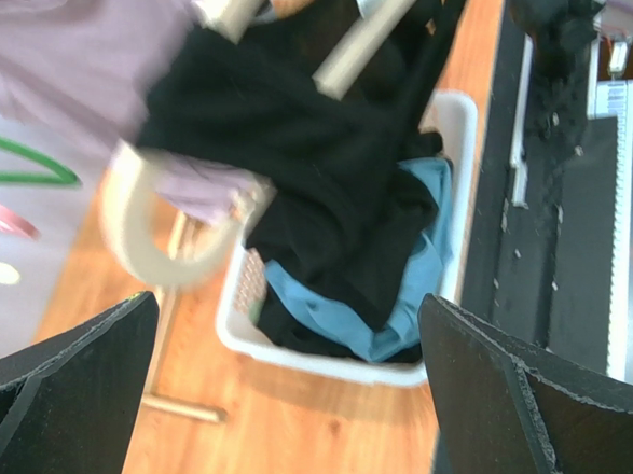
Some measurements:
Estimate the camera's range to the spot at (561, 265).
53.9cm.
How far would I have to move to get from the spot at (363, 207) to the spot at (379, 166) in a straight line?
3.0cm.
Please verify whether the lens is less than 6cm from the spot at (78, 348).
No.
